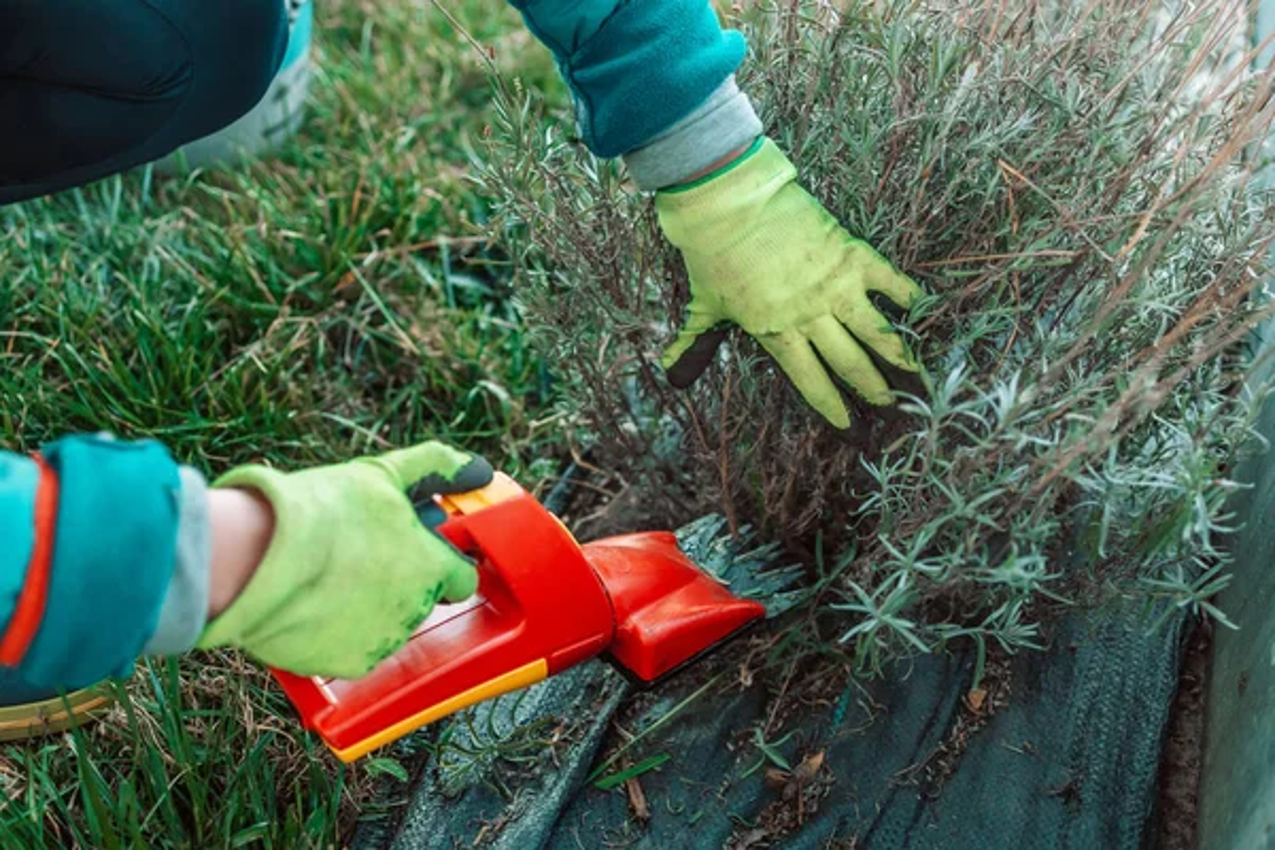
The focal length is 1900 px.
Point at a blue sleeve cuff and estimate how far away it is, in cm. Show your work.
Position in the image: (105, 559)
Endpoints: (77, 687), (130, 443)
Apparent size = sqrt((130 - 77)^2 + (687 - 443)^2) = 250 px
Physical size ≈ 12.7 cm
Depth = focal length * physical size / apparent size = 1900 * 12.7 / 250 = 96.5 cm
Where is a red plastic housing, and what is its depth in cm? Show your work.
Position in the image: (528, 621)
Endpoints: (294, 702), (693, 566)
Apparent size = sqrt((693 - 294)^2 + (702 - 566)^2) = 422 px
Physical size ≈ 25.6 cm
Depth = focal length * physical size / apparent size = 1900 * 25.6 / 422 = 115.3 cm
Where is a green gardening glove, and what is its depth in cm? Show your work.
Position in the image: (349, 562)
Endpoints: (247, 651), (472, 455)
Apparent size = sqrt((472 - 247)^2 + (651 - 455)^2) = 298 px
Physical size ≈ 16.3 cm
Depth = focal length * physical size / apparent size = 1900 * 16.3 / 298 = 103.9 cm
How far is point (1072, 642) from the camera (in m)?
1.303
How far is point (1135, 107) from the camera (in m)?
1.130
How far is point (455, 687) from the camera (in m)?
1.137
